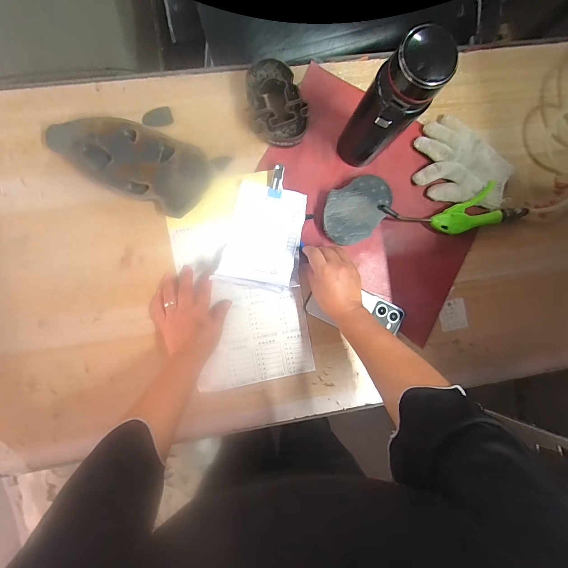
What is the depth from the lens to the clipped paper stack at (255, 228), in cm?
50.7
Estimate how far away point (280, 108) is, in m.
0.477
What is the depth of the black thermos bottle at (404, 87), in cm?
41.5
